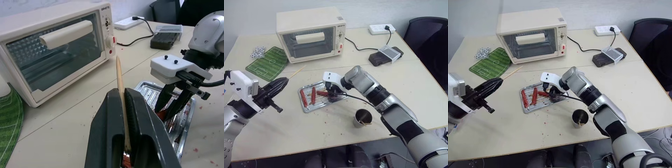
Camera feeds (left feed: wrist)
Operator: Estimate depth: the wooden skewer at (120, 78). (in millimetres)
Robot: 123 millimetres
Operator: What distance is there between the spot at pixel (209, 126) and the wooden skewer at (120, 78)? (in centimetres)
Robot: 23.7 centimetres
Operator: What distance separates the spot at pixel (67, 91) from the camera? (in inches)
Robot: 15.3 inches
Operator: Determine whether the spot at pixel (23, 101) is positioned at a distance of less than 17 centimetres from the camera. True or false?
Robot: false
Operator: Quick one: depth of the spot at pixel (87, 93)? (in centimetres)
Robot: 37.6 centimetres
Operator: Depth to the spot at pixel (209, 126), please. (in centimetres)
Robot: 25.7 centimetres
